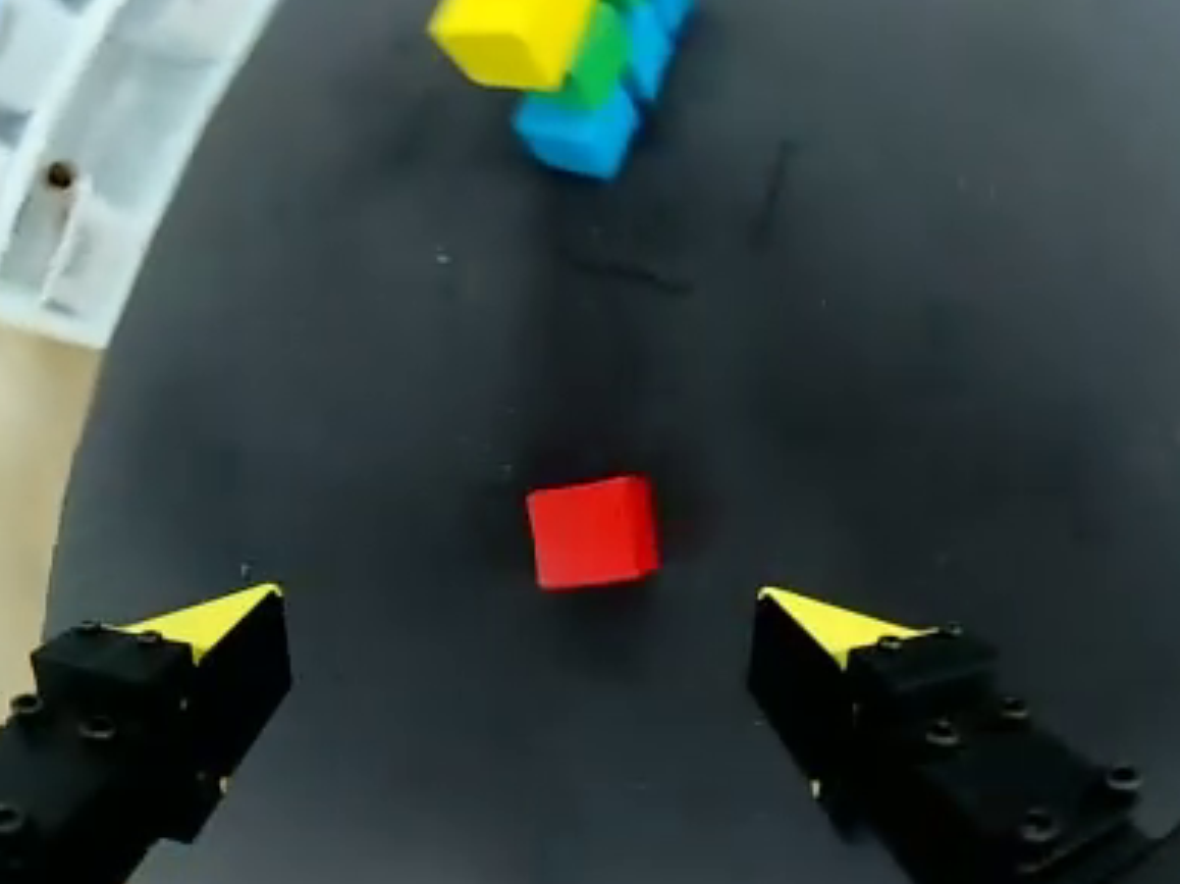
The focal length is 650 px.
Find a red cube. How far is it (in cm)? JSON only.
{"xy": [597, 524], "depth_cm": 18.1}
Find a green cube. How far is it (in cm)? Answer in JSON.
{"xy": [597, 65], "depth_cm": 19.3}
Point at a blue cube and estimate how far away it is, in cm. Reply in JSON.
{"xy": [570, 136], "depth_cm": 21.4}
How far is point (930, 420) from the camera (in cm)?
17.1
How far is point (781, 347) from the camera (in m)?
0.197
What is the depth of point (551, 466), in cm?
22.2
